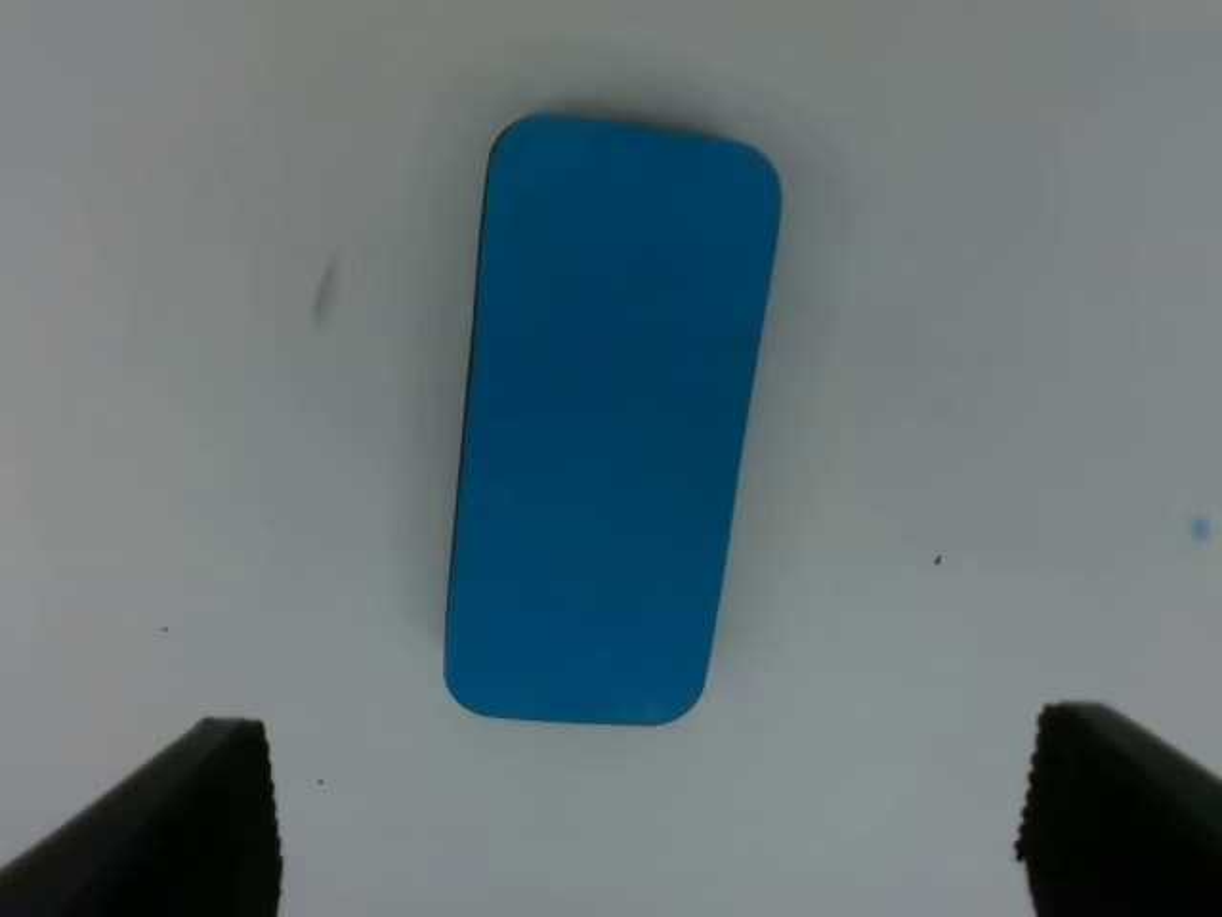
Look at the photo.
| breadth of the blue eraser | 5 cm |
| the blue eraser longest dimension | 10 cm |
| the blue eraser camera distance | 20 cm |
